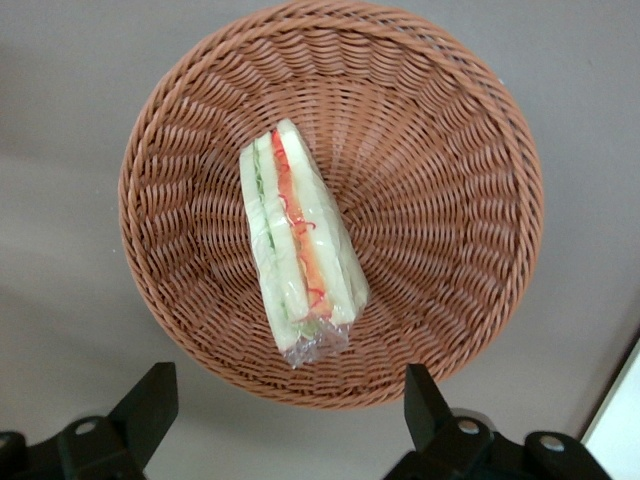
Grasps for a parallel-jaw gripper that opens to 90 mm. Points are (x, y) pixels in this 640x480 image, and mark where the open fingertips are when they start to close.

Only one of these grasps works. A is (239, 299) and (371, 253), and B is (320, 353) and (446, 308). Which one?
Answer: A

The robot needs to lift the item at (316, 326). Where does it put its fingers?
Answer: [[245, 299], [365, 248]]

